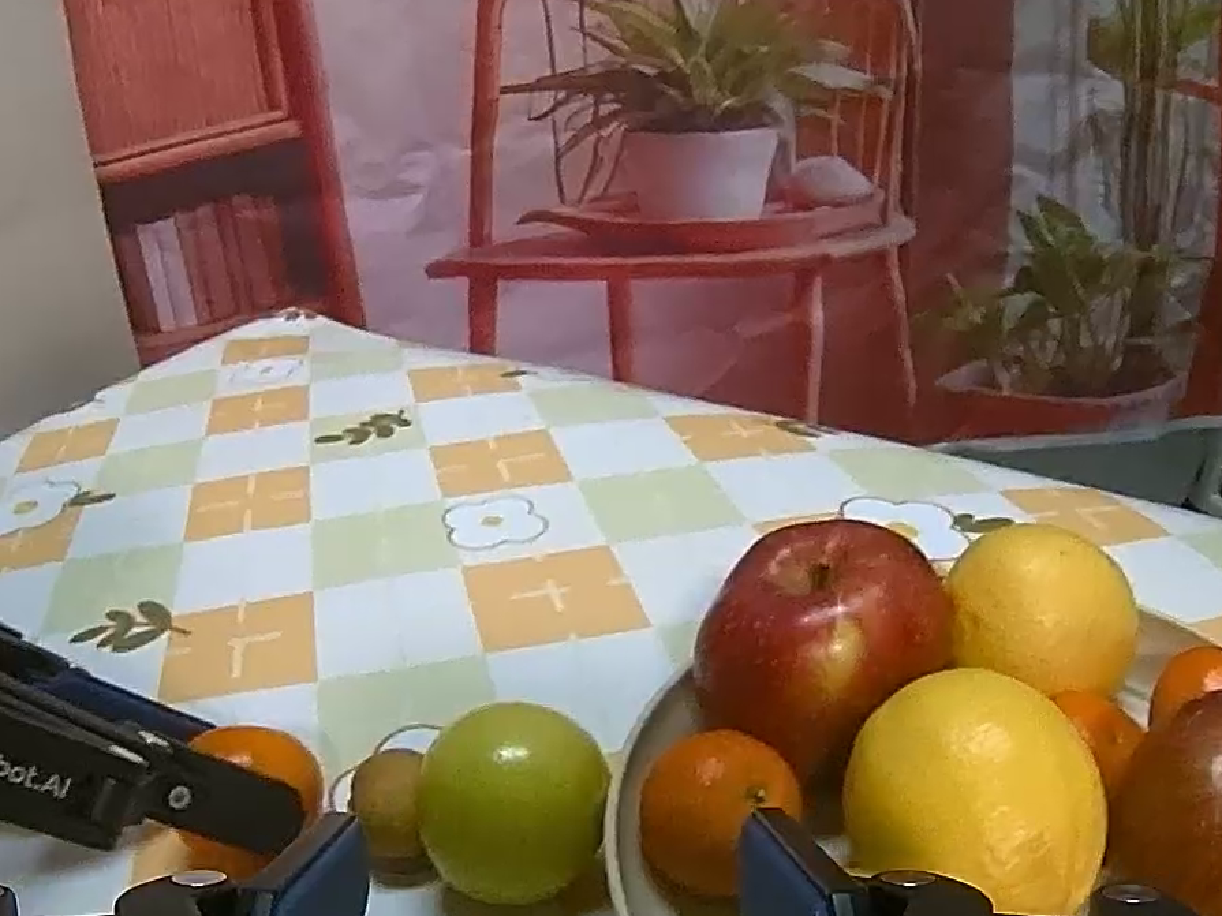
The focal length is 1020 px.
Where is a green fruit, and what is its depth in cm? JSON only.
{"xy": [511, 792], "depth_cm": 21.8}
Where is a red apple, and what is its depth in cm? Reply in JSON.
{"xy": [829, 613], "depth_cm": 22.8}
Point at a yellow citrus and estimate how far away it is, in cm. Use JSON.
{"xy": [974, 780], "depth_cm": 18.6}
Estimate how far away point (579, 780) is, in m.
0.22
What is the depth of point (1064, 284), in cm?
94.0
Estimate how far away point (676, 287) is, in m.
0.90
